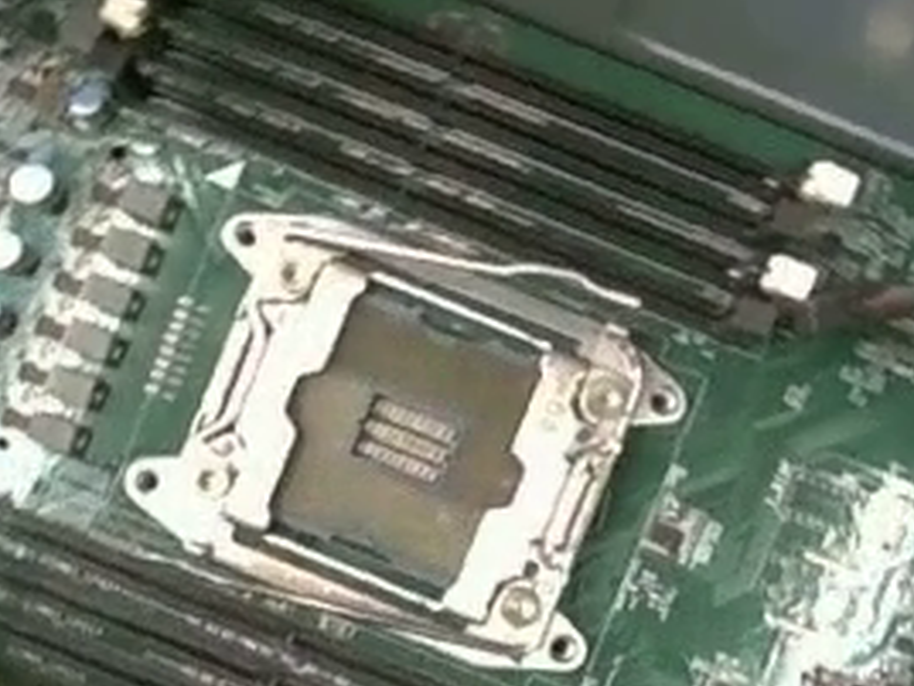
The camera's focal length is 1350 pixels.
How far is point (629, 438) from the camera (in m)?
0.286
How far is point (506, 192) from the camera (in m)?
0.283
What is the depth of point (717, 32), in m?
0.260
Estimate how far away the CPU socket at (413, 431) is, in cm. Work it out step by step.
Actual size ≈ 8.5 cm
Edge pixels: (222, 355), (599, 506)
Size in the image = √((599 − 222)² + (506 − 355)²) = 406 px
Distance = focal length × actual size ÷ size in the image = 1350 × 8.5 ÷ 406 = 28.3 cm
